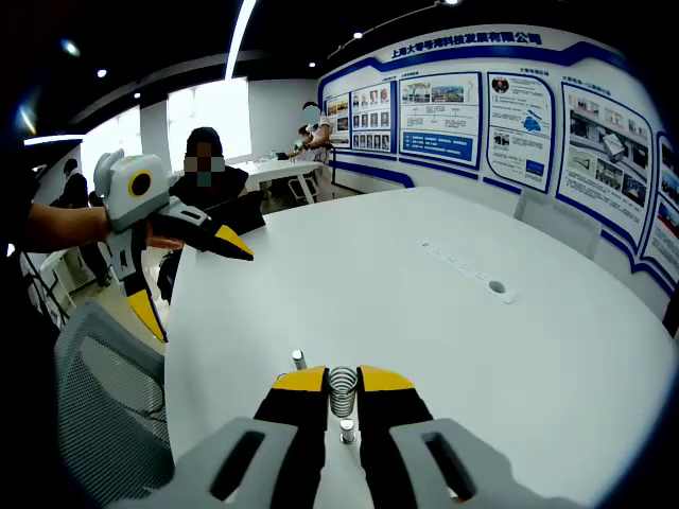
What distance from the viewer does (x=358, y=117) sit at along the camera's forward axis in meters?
3.076

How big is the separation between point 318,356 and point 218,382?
0.473ft

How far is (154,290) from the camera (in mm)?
1639

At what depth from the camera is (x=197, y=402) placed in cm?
19.8

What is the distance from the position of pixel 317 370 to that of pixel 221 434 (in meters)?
0.057

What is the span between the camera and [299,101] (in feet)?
12.245

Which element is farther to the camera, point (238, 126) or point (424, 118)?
point (238, 126)

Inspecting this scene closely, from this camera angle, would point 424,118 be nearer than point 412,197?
No

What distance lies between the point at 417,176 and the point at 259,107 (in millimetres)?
3400

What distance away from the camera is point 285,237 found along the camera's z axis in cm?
60.1

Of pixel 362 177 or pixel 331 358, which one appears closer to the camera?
pixel 331 358

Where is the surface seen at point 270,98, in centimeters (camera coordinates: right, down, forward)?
(-147.5, -331.0, 343.7)

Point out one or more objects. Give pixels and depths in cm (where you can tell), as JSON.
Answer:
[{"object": "pin", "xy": [348, 429], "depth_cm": 14.6}, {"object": "held spring", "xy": [342, 390]}]

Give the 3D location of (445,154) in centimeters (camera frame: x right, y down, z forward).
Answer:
(111.3, -118.3, 206.4)

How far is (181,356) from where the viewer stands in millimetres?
256

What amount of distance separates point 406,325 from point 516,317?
211mm

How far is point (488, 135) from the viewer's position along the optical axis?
1.521 m

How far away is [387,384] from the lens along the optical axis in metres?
0.084
